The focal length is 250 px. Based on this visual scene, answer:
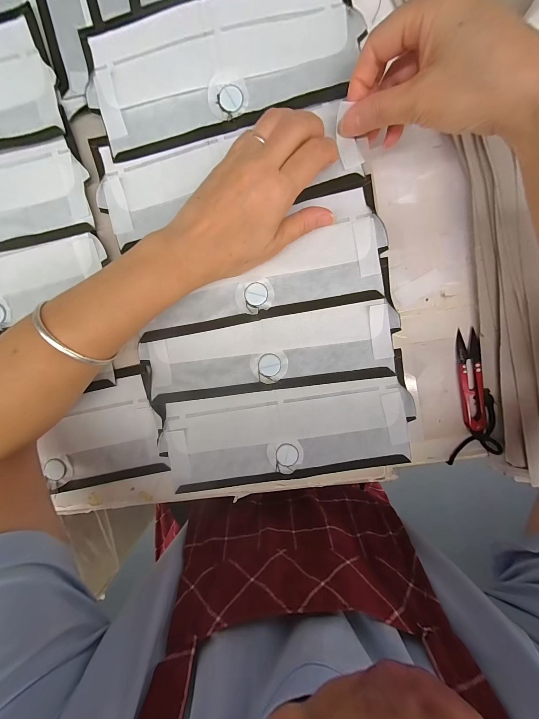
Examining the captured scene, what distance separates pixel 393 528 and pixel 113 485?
281mm

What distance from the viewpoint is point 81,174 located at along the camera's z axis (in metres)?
0.23

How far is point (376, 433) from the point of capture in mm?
245

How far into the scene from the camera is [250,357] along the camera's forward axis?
24.8 cm

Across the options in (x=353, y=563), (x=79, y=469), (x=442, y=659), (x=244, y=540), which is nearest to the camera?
(x=442, y=659)

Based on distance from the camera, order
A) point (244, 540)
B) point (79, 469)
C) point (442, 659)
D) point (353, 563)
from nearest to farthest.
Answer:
1. point (442, 659)
2. point (353, 563)
3. point (244, 540)
4. point (79, 469)

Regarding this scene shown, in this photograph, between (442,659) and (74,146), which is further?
(74,146)

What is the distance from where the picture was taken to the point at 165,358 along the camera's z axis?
251 millimetres

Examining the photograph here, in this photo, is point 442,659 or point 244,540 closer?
point 442,659

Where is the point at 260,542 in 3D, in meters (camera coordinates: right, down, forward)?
(-0.008, 0.162, 0.226)

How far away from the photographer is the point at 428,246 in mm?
262

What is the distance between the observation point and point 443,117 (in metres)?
0.18

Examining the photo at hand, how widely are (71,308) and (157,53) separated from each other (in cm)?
23.5

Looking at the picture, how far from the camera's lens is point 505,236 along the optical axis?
0.790ft

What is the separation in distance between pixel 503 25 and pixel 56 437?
44.9cm

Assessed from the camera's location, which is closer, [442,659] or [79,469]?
[442,659]

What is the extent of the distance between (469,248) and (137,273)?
0.31 m

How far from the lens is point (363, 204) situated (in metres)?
0.23

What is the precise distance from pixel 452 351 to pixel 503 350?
0.138 ft

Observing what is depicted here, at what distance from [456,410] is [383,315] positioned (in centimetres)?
13.6

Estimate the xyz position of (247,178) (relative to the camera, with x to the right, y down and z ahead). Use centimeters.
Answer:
(-1.6, -12.9, 18.1)

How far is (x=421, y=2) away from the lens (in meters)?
0.16

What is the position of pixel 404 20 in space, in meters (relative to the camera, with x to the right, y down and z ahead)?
(0.088, -0.223, 0.167)
